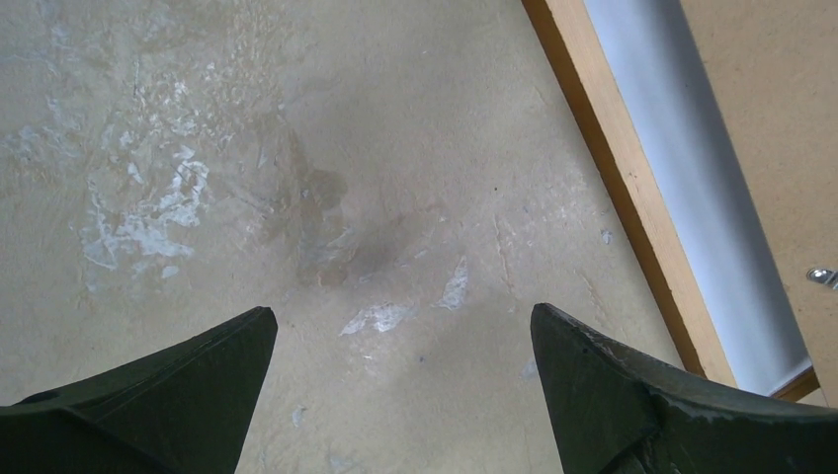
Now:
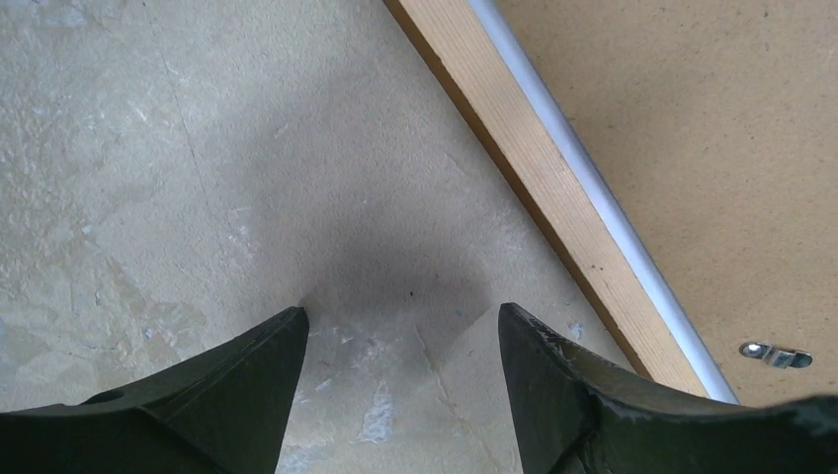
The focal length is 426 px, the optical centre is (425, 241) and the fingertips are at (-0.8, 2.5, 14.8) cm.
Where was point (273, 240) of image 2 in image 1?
[406, 133]
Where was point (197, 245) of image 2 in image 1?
[353, 129]
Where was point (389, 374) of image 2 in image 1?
[469, 252]
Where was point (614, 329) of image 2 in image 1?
[636, 234]
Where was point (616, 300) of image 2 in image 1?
[643, 202]
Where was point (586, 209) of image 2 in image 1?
[631, 135]
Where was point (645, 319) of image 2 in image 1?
[662, 223]
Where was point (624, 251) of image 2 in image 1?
[650, 169]
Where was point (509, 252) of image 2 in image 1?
[567, 167]
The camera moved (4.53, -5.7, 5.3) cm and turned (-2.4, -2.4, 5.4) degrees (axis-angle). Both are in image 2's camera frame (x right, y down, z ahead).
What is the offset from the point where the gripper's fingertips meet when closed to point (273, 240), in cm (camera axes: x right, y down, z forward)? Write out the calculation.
Same point in image 1: (406, 133)
Lens distortion: small
With the camera's turn undone = (406, 133) rotated by (2.4, 2.4, -5.4) degrees = (413, 115)
Parallax in x = 413 - 273 = 140 px
Pixels from centre = 413 - 425 = -12 px
Depth = (focal length * move right - pixels from centre * move ahead) / parallax = (426 * 4.53 - (-12) * 5.3) / 140 = (1929.78 - (-63.6)) / 140 = 1993.38 / 140 = 14.2 cm
Right of the camera = (x - centre x) * depth / focal length = (273 - 425) * 14.2 / 426 = -5.1 cm
Down from the camera = (y - centre y) * depth / focal length = (240 - 241) * 14.2 / 426 = 0.0 cm
Offset = (right, down, depth) - fingertips = (-5.1, 0.0, 14.2) - (-0.8, 2.5, 14.8) = (-4.3, -2.5, -0.6) cm
Between the fingers? no
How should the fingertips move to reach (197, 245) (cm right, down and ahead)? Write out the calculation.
Same point in image 1: (353, 129)
Lens distortion: small
With the camera's turn undone = (353, 129) rotated by (2.4, 2.4, -5.4) degrees = (359, 117)
Parallax in x = 359 - 197 = 162 px
Pixels from centre = 359 - 425 = -66 px
Depth = (focal length * move right - pixels from centre * move ahead) / parallax = (426 * 4.53 - (-66) * 5.3) / 162 = (1929.78 - (-349.8)) / 162 = 2279.58 / 162 = 14.1 cm
Right of the camera = (x - centre x) * depth / focal length = (197 - 425) * 14.1 / 426 = -7.5 cm
Down from the camera = (y - centre y) * depth / focal length = (245 - 241) * 14.1 / 426 = 0.1 cm
Offset = (right, down, depth) - fingertips = (-7.5, 0.1, 14.1) - (-0.8, 2.5, 14.8) = (-6.7, -2.4, -0.7) cm
Between the fingers? no
